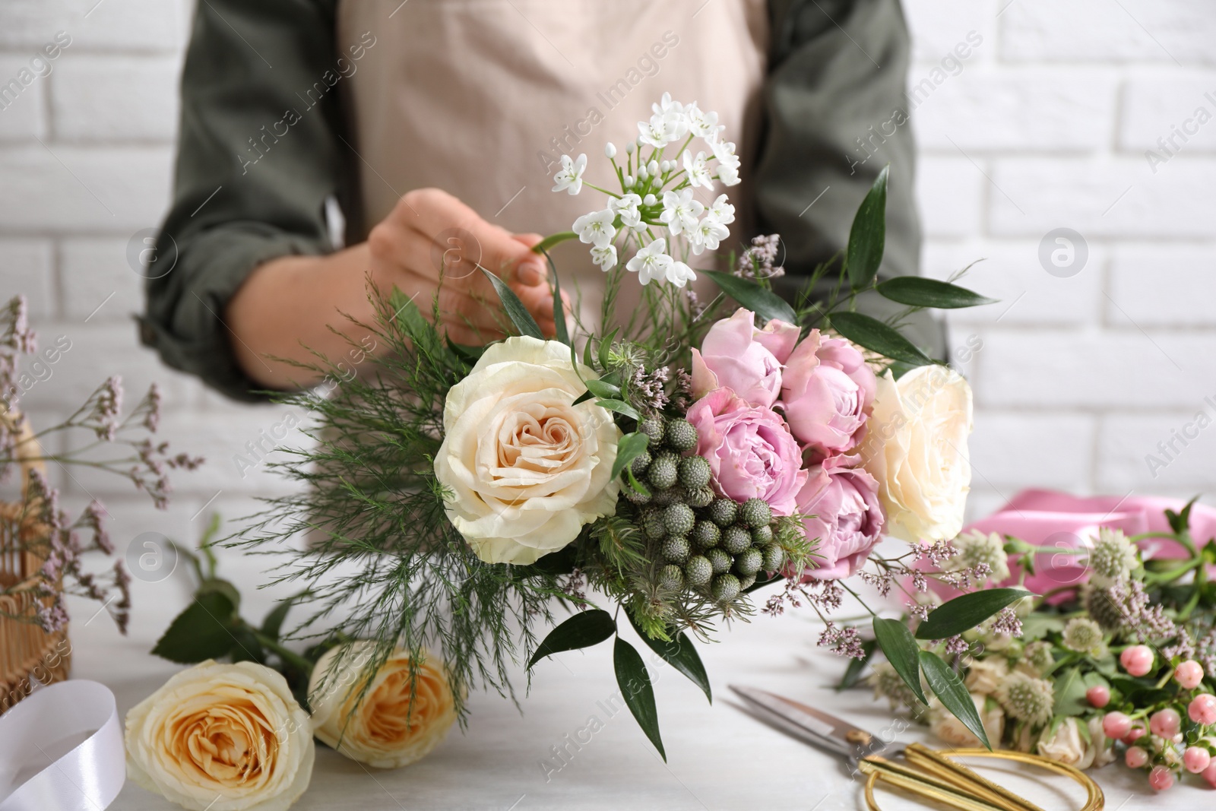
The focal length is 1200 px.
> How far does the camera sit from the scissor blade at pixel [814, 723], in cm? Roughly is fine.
Depth: 60 centimeters.
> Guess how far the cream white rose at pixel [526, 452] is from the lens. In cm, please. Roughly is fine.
About 48 centimeters.
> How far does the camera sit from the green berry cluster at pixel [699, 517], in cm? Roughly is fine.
Close to 50 centimeters.
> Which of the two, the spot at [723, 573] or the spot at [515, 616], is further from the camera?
Looks like the spot at [515, 616].
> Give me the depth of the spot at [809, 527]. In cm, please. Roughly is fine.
52 centimeters or so.
